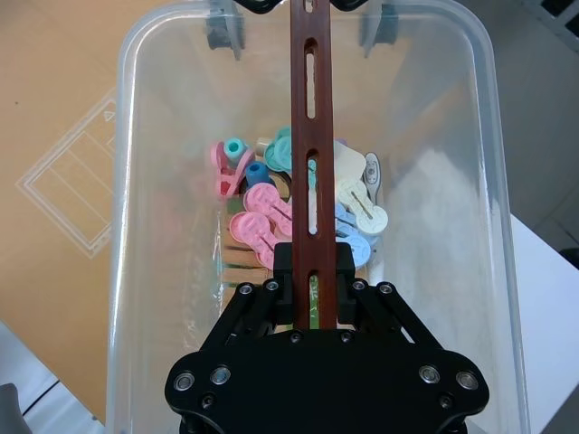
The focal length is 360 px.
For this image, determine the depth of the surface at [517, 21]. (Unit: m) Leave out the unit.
1.083

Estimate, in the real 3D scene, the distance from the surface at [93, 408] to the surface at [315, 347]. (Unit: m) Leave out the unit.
0.456

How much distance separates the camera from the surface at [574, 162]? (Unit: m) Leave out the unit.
1.055

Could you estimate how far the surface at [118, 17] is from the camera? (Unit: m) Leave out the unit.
0.501

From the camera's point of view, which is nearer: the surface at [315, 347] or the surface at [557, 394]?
surface at [315, 347]

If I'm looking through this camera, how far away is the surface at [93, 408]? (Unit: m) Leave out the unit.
0.443

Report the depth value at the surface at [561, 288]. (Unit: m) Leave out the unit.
0.432

